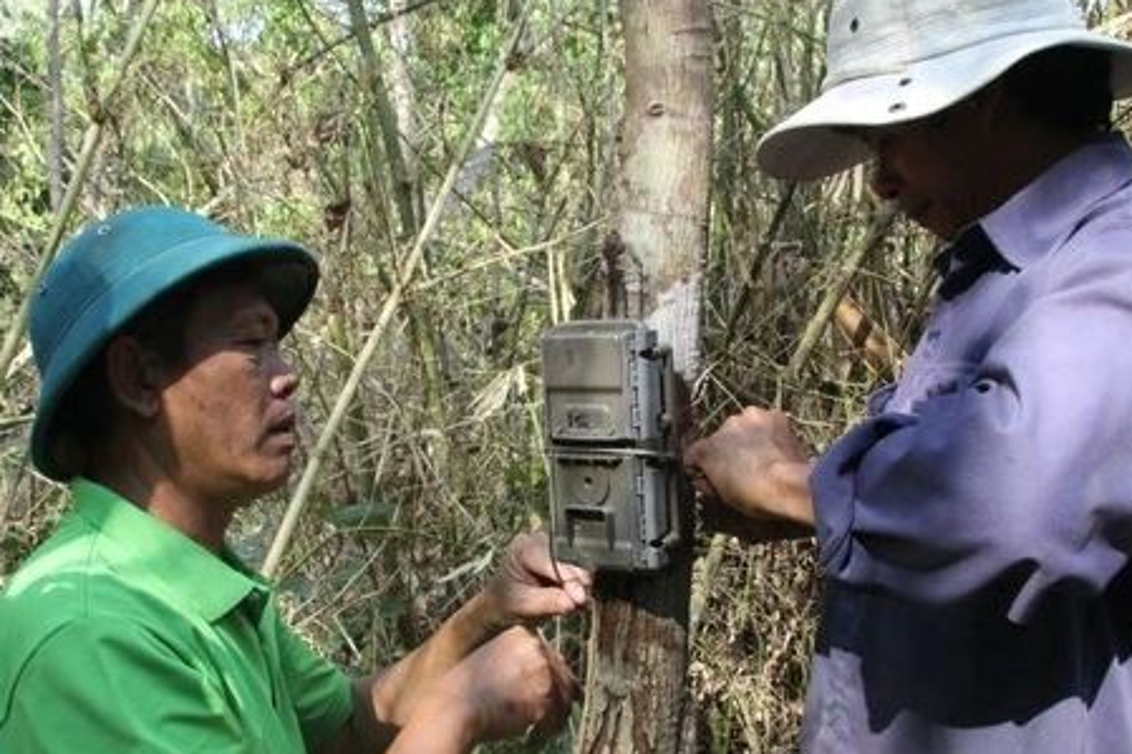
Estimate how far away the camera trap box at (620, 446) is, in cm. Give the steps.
Endpoints: (607, 320), (617, 573)
Real size: about 30.8 cm
Size in the image = sqrt((617 - 607)^2 + (573 - 320)^2) = 253 px
Focal length: about 1380 px
Distance from the camera = focal length * real size / size in the image = 1380 * 30.8 / 253 = 168.0 cm
